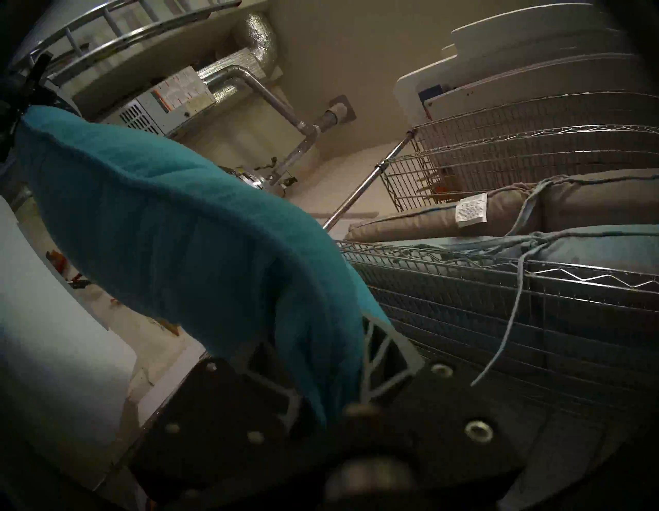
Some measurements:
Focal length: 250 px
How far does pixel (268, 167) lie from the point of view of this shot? 8.8 ft.
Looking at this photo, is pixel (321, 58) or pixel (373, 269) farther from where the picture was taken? Pixel (321, 58).
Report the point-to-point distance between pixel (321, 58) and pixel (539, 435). 9.8 ft.
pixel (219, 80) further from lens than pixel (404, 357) Yep.
